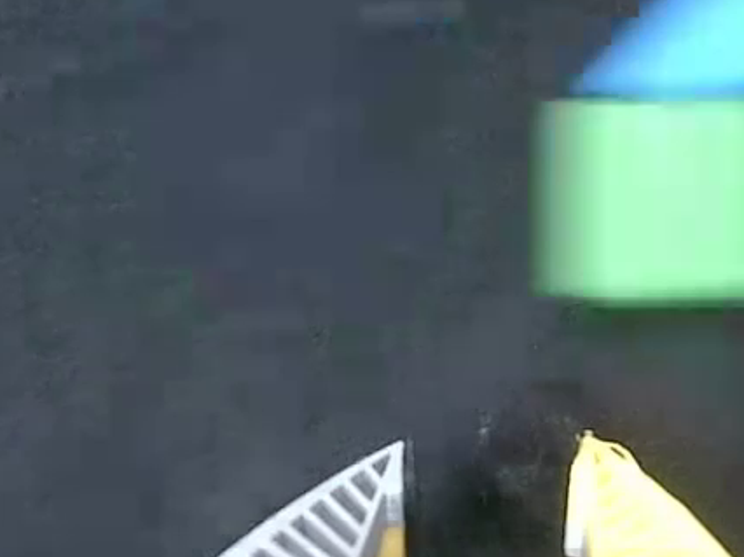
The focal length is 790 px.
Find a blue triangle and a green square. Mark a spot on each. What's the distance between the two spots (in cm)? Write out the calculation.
Blue triangle: pixel (729, 30), depth ≈ 14.7 cm
Green square: pixel (671, 203), depth ≈ 14.3 cm
Difference across the image ≈ 3.4 cm
Depth difference = 14.7 - 14.3 = 0.4 cm
Straight-line distance = √(difference across the image² + depth difference²) = √(3.4² + 0.4²) = 3.4 cm
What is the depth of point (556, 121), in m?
0.145
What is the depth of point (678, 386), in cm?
14.0
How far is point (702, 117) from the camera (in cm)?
14.5
